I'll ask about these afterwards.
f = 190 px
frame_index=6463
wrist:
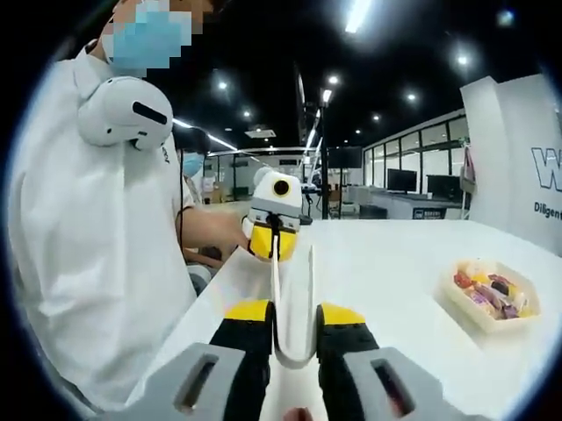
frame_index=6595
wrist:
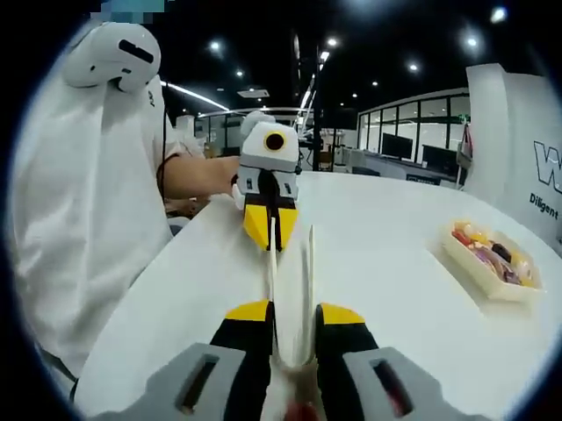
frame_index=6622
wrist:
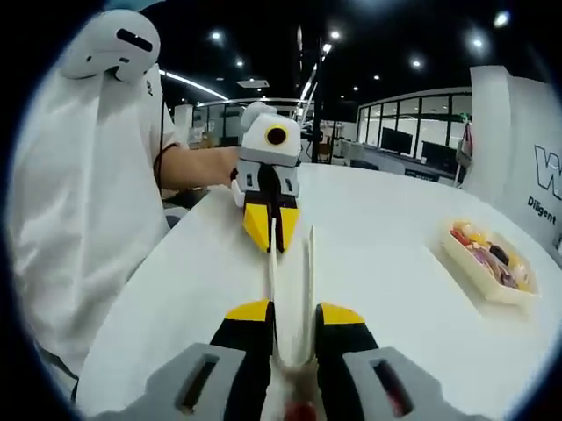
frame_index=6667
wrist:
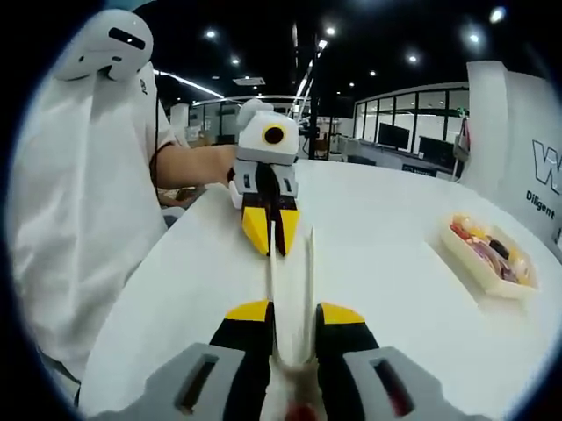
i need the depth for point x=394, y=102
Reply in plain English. That's 368.6 cm.
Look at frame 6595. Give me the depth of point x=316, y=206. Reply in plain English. Point x=316, y=206 sits about 33.6 cm away.
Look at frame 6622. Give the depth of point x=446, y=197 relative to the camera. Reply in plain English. Estimated at 47.6 cm.
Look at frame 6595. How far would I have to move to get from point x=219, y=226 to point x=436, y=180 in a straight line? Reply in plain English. Just about 247.2 cm.
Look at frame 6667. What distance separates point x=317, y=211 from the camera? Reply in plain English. I'd say 27.0 cm.
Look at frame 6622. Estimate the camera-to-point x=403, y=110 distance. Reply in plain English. The camera is 356.2 cm from point x=403, y=110.
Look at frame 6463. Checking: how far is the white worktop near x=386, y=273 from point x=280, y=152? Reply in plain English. Roughly 518.4 cm in a straight line.
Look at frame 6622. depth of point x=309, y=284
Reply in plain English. Around 14.8 cm.
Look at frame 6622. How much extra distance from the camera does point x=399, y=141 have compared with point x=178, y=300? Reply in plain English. About 225.3 cm further away.
